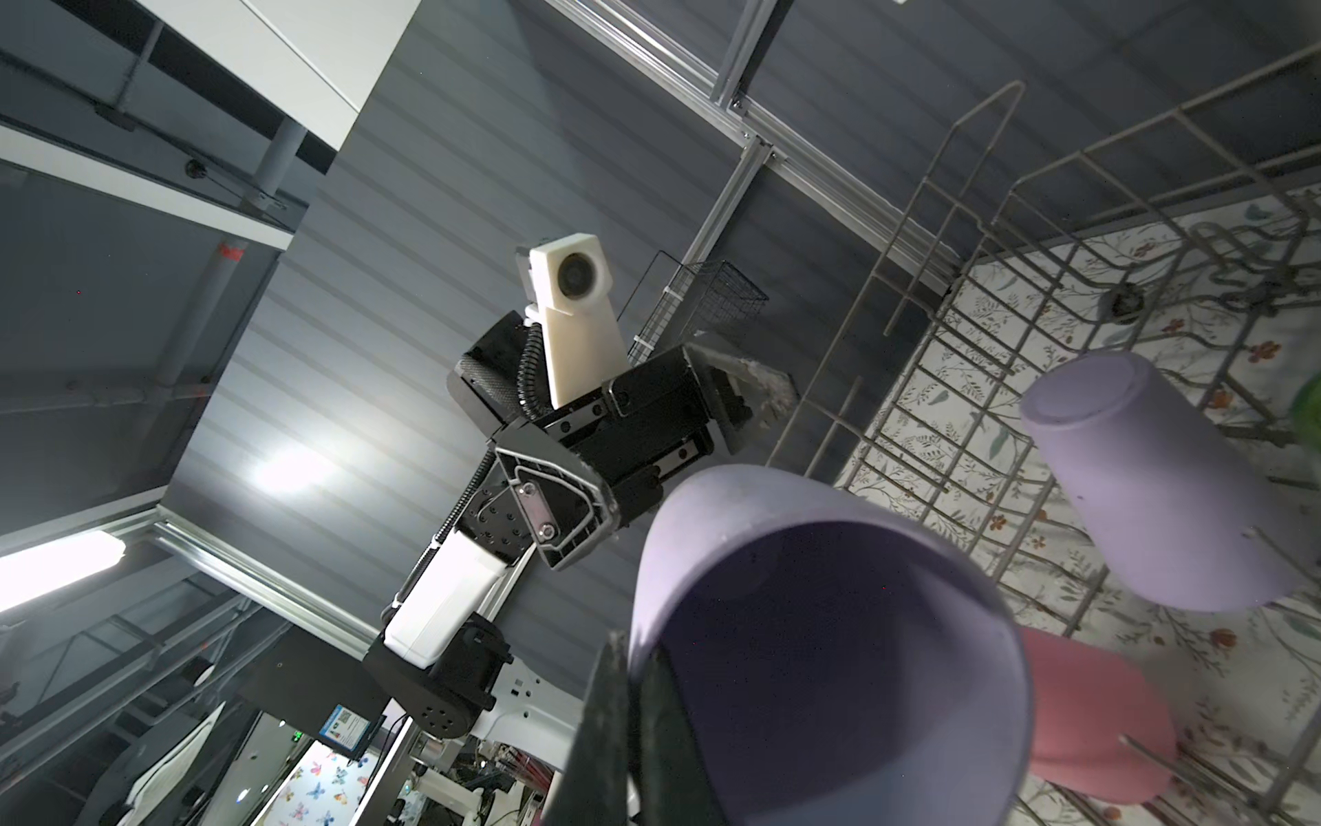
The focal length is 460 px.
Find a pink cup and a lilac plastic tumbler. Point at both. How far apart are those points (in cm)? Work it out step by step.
Pink cup: pixel (1098, 701), depth ≈ 24.1 cm
Lilac plastic tumbler: pixel (814, 683), depth ≈ 12.4 cm
Offset across the image ≈ 20.7 cm
Depth offset = 24.1 - 12.4 = 11.7 cm
Straight-line distance = √(offset across the image² + depth offset²) = √(20.7² + 11.7²) = 23.8 cm
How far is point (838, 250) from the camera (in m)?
0.791
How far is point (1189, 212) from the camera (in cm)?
45.3
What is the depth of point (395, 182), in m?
0.734
